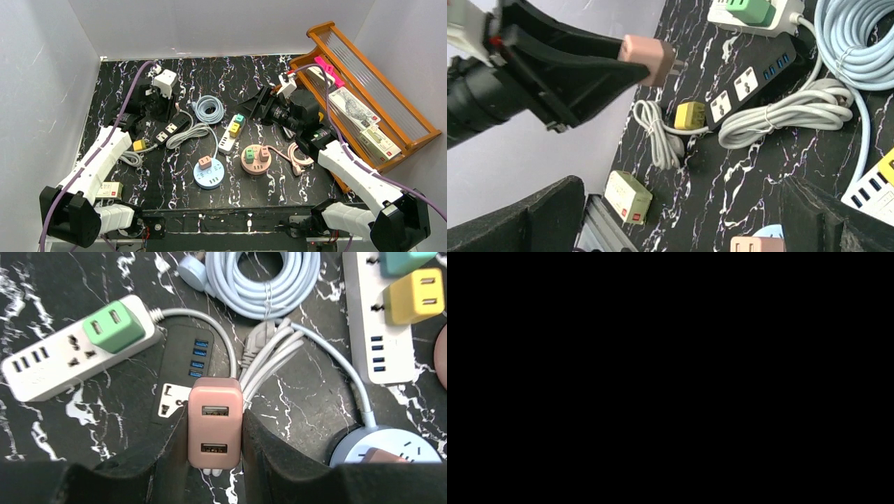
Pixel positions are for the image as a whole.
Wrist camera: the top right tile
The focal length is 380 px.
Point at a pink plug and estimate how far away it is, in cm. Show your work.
Position in the image: (645, 54)
Edges: (629, 35), (666, 76)
Span in the image = sqrt((666 - 629)**2 + (76 - 35)**2) = 55 px
Physical span ~ 5.0 cm
Depth = focal length * physical span / span in the image = 380 * 5.0 / 55 = 34.5 cm
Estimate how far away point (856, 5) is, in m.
0.355
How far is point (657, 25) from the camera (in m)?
0.801
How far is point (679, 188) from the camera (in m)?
0.588
